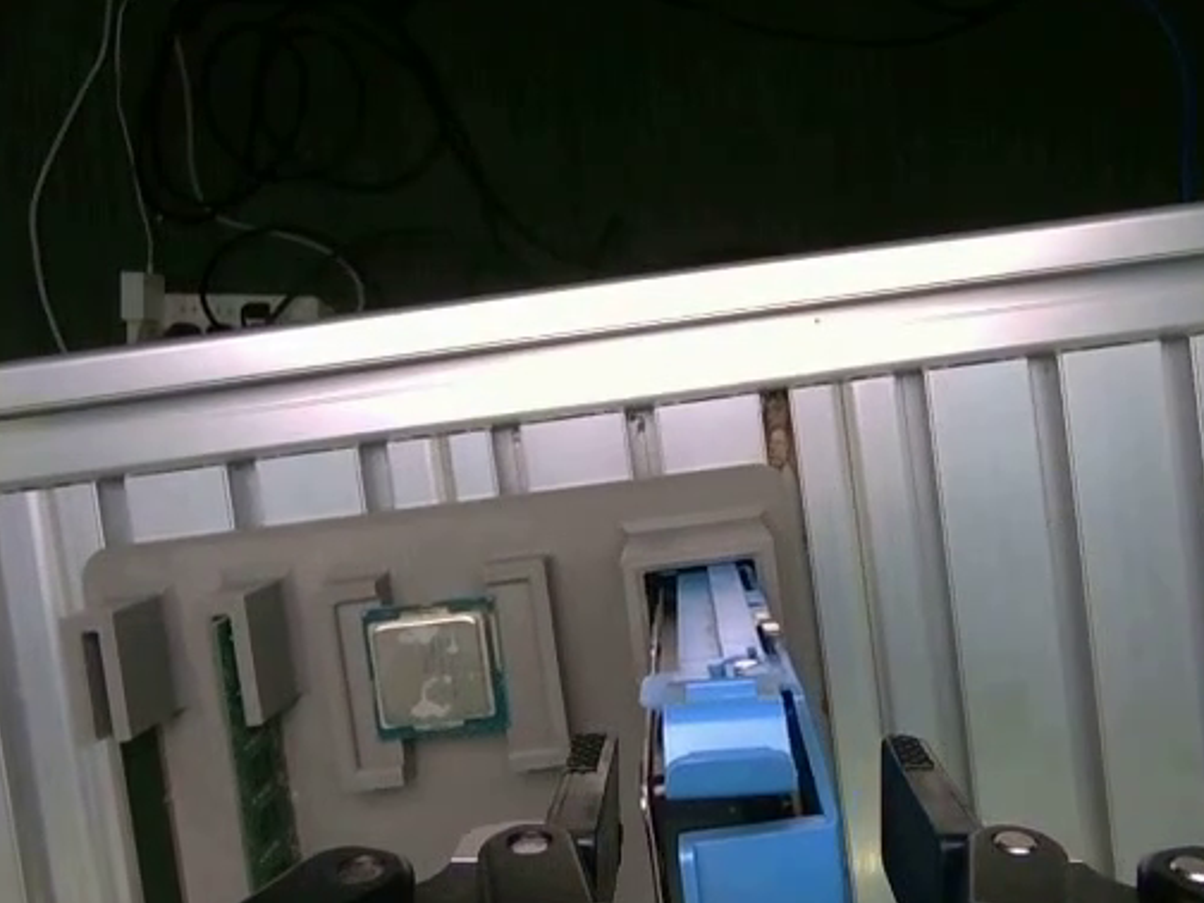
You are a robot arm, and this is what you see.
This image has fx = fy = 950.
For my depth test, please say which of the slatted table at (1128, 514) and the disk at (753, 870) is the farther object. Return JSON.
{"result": "slatted table"}
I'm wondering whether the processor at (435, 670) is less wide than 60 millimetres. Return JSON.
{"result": true}
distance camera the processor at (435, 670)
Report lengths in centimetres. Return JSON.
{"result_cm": 26.1}
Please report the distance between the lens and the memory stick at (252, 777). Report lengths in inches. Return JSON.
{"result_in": 10.0}
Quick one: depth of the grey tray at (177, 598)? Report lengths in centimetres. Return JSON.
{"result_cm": 27.1}
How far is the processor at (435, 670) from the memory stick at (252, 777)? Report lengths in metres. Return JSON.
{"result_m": 0.056}
